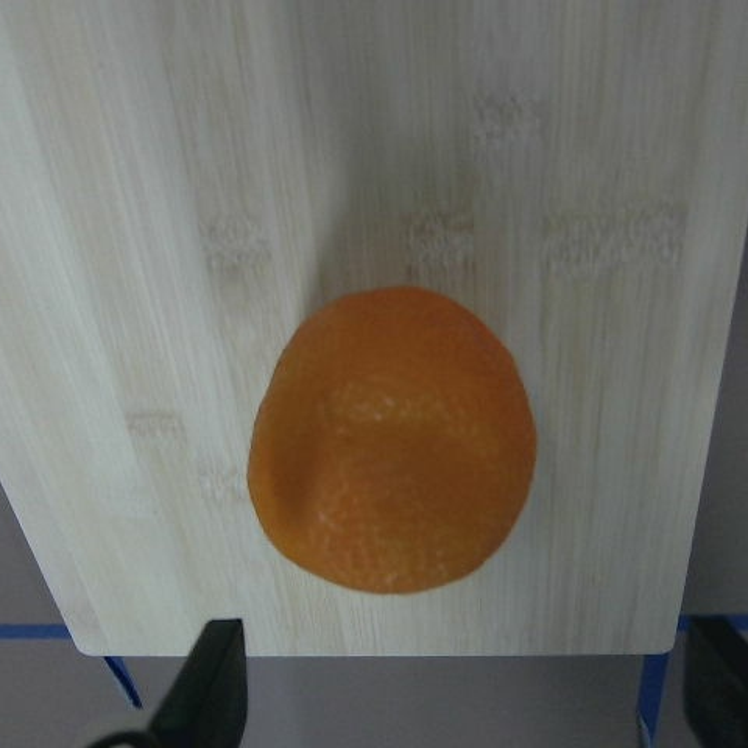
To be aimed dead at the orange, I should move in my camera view up.
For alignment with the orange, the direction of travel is left.
